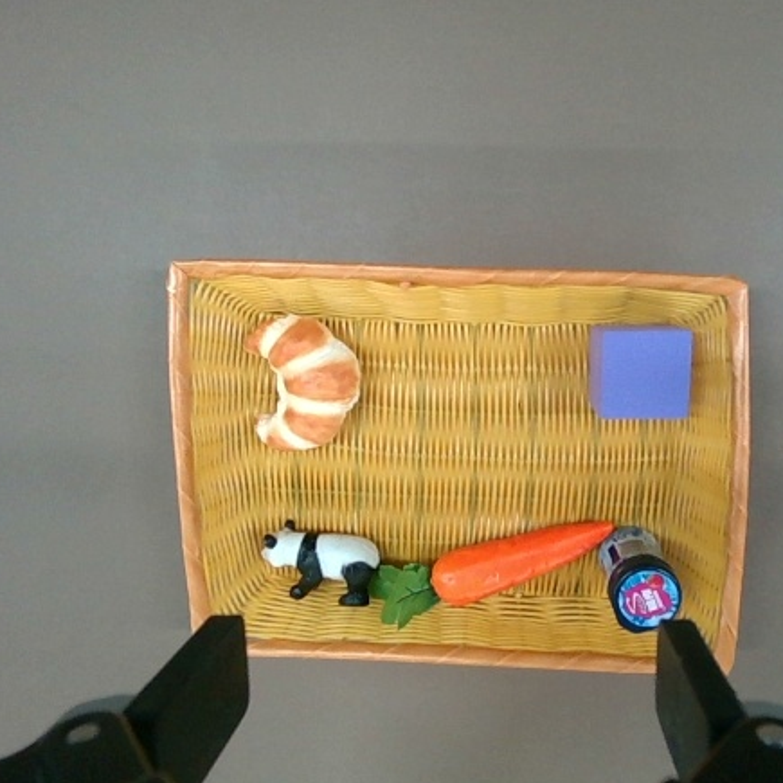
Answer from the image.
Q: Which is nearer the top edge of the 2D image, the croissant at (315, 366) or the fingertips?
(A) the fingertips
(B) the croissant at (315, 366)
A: B
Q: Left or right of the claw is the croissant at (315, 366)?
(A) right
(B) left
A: B
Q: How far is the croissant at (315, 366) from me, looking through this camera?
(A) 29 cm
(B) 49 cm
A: B
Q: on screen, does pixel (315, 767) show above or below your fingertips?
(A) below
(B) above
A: A
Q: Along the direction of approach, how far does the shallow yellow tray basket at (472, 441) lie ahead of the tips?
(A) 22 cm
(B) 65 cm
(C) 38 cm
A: C
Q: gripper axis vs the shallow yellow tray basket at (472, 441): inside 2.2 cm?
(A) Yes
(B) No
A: A
